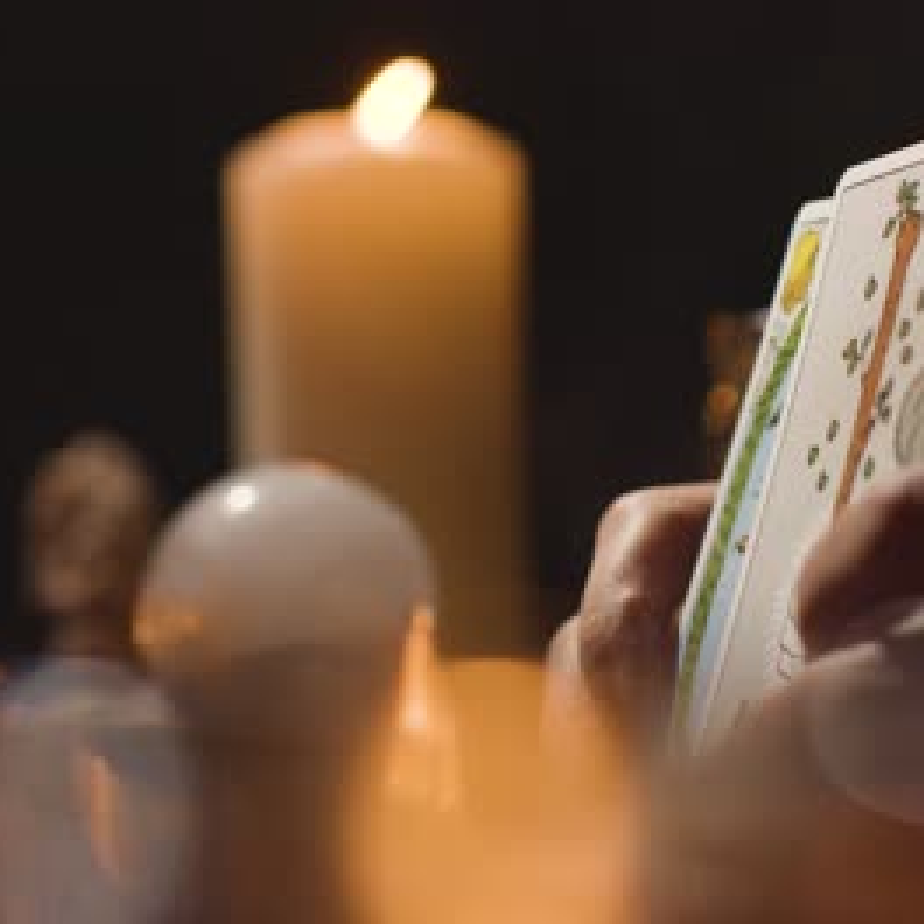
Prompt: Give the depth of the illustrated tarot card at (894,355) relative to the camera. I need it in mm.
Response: 504

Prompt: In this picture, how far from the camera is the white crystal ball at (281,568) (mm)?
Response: 628

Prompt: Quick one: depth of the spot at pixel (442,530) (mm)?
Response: 661

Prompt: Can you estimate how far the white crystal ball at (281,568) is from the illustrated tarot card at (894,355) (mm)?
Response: 171

